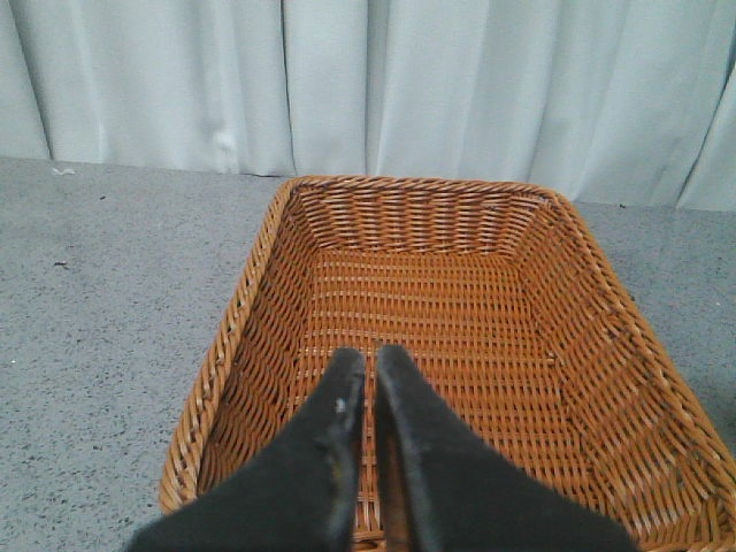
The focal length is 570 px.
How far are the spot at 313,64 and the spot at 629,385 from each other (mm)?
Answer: 417 millimetres.
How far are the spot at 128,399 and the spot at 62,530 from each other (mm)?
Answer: 87 millimetres.
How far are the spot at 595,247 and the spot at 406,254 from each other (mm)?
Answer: 155 millimetres.
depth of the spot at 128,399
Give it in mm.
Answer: 355 millimetres.
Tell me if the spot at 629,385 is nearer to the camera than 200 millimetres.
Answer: No.
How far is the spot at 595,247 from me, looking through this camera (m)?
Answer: 0.406 metres.
